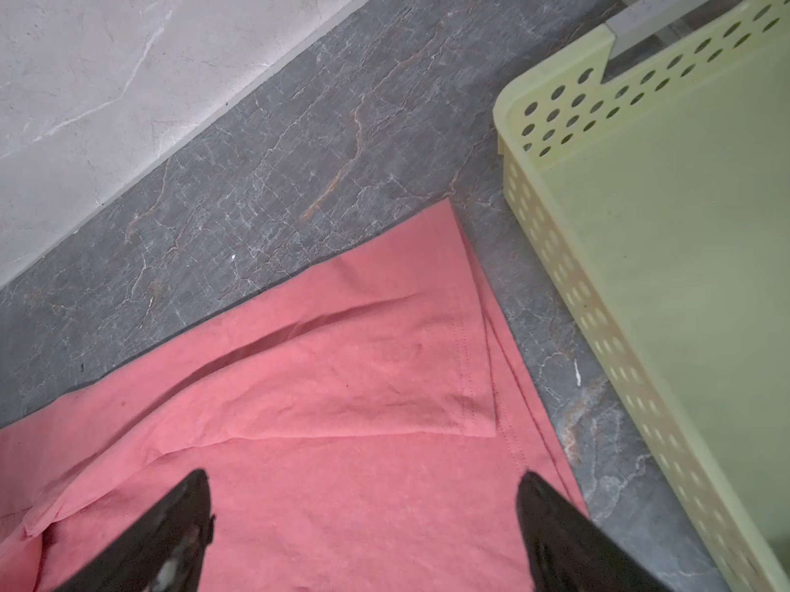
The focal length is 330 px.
After spinning the image a half circle, would the pale green basket near (683, 173) lie right or left of centre?

left

Suppose the robot wants the pale green basket near (683, 173) dead centre in its view. Should it rotate the camera right or left?

right

